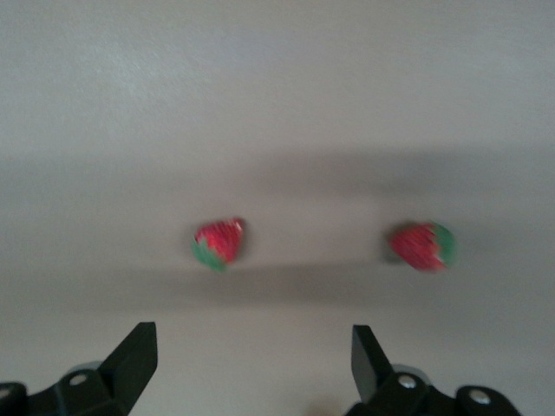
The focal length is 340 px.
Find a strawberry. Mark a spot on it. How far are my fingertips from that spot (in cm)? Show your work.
Where the fingertips would meet: pixel (257, 331), depth ~ 16.4 cm
Strawberry: pixel (217, 243), depth ~ 21.4 cm
Ahead = object depth - fingertip depth = 21.4 - 16.4 = 5.0 cm
Right of the fingertips ~ -2.9 cm
Down from the fingertips ~ -3.8 cm
Distance = sqrt(ahead**2 + right**2 + down**2) = sqrt(5.0**2 + (-2.9)**2 + (-3.8)**2) = 6.9 cm
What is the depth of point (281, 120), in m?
0.21
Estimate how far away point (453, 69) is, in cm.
20.5
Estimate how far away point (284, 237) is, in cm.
23.5
